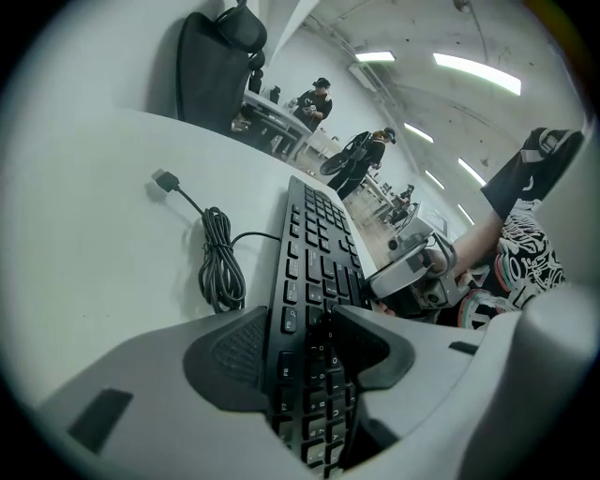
Q: the depth at pixel (279, 281) (cm)?
A: About 11 cm.
Q: Need the closer of pixel (316, 364) and pixel (419, 272) to the camera.
A: Pixel (316, 364).
Q: How far do you reckon pixel (316, 364) is from pixel (303, 133) (cm)?
A: About 193 cm.
